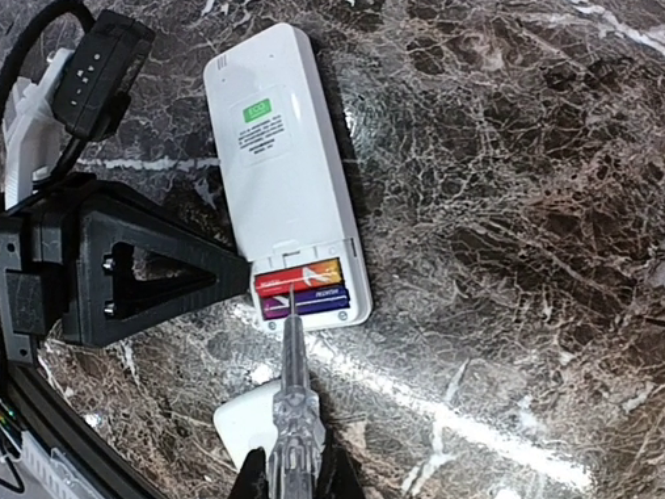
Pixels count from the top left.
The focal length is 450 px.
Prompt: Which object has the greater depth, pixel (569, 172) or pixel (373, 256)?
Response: Pixel (373, 256)

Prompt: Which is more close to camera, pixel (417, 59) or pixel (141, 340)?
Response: Pixel (417, 59)

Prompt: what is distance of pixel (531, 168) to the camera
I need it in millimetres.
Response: 163 mm

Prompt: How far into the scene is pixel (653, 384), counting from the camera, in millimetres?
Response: 145 mm

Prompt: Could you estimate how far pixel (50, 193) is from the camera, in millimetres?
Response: 166 mm

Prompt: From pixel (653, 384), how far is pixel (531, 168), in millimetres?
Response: 101 mm

